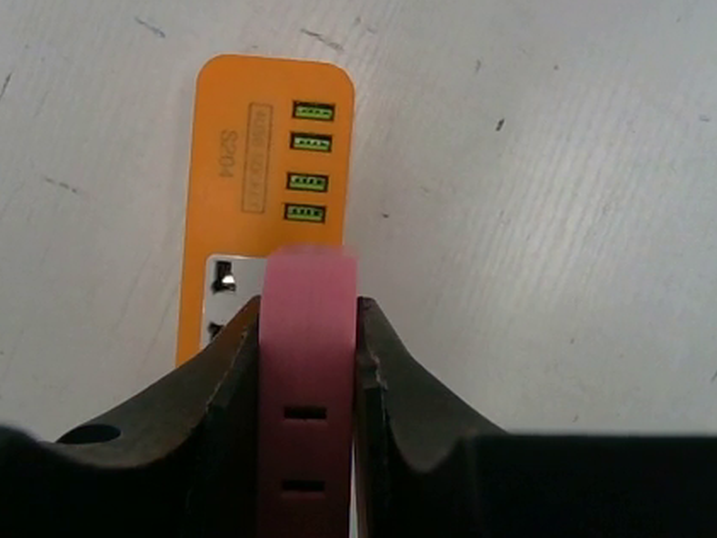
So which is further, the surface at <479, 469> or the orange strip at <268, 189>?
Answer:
the orange strip at <268, 189>
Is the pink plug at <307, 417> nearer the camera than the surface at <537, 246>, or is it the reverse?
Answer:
the pink plug at <307, 417>
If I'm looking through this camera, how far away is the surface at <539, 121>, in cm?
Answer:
23.5 cm
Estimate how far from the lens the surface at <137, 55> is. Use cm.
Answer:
22.6 cm
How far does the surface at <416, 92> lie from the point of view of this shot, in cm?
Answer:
23.2 cm
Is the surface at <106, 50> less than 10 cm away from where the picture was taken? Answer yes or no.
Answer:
no
